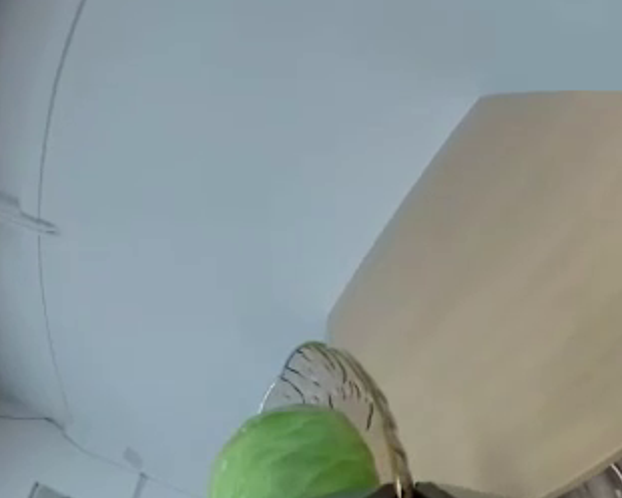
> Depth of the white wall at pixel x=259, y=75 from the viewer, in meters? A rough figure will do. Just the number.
0.95
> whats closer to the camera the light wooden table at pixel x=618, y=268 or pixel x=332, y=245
light wooden table at pixel x=618, y=268
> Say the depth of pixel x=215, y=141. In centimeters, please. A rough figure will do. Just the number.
104
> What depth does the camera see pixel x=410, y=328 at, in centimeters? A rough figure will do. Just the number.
52
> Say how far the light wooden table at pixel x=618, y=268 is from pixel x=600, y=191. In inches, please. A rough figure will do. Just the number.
5
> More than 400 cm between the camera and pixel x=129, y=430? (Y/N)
N
